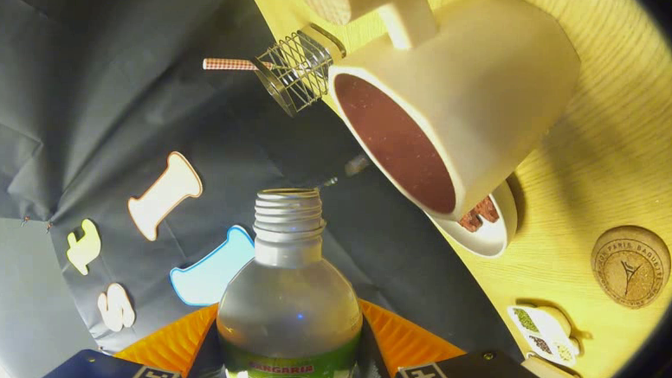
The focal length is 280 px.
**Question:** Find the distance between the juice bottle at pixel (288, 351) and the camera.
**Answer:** Around 8.7 cm.

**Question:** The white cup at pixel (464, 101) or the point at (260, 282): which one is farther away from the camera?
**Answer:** The more distant is the point at (260, 282).

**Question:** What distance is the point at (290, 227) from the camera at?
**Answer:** 9.9 cm from the camera.

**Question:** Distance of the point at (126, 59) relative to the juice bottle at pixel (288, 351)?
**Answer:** About 89.4 cm, straight-line.

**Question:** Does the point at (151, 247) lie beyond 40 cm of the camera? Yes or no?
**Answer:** yes

